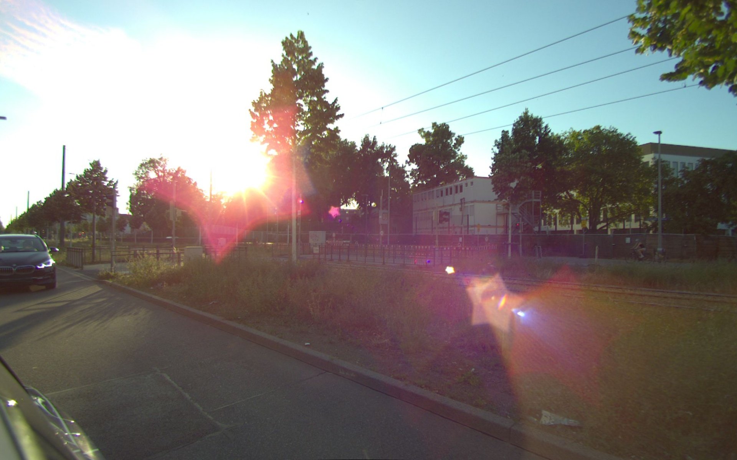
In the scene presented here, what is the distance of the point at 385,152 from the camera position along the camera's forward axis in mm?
57217

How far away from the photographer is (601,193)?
5800 centimetres

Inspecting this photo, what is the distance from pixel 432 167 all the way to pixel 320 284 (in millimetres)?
62840

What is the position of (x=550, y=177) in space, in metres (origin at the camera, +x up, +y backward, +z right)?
(6.58, -50.75, 24.83)

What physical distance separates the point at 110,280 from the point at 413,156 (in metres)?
63.2

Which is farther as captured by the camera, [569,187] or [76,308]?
[569,187]

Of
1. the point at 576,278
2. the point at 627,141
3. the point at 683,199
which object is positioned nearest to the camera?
the point at 576,278

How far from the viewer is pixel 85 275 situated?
15.1 metres

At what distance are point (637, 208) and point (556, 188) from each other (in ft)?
65.7

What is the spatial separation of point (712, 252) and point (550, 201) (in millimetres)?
24036

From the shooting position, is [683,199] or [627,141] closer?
[683,199]

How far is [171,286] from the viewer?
1071 centimetres

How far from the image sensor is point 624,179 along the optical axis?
53526 mm

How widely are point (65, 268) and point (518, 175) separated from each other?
73.0ft

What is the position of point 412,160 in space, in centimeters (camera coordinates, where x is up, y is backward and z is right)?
(1218, -7061, 920)

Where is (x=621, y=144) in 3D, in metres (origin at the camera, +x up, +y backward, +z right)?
(11.59, -54.39, 36.73)

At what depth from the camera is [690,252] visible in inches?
1147

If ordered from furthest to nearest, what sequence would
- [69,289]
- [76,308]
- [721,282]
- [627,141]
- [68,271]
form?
[627,141], [68,271], [721,282], [69,289], [76,308]

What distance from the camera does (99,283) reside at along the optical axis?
1205 centimetres

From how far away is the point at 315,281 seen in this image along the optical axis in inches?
301

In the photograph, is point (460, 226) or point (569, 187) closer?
point (460, 226)

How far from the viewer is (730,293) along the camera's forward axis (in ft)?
35.8

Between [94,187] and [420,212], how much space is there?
43735 millimetres
